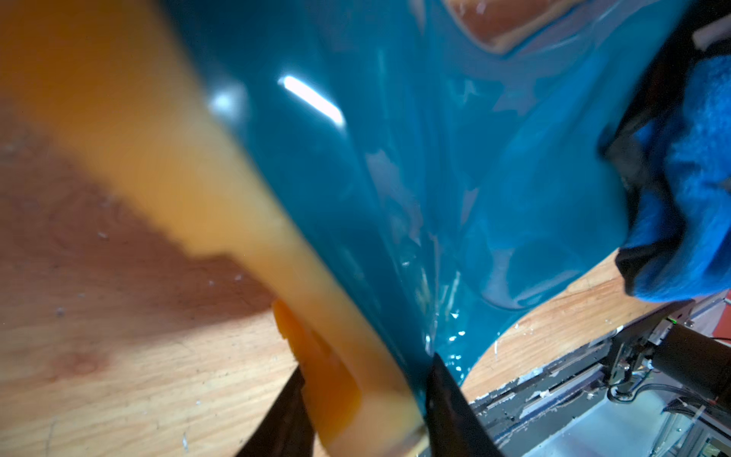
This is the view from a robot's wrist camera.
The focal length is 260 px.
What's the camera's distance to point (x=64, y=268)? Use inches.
About 3.3 in
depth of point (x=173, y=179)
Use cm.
About 8.8 cm
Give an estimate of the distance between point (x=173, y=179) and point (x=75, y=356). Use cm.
About 6.9 cm
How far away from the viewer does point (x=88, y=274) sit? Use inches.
About 3.4 in
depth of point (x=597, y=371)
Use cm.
About 31.3 cm
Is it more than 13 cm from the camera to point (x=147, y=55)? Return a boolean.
False
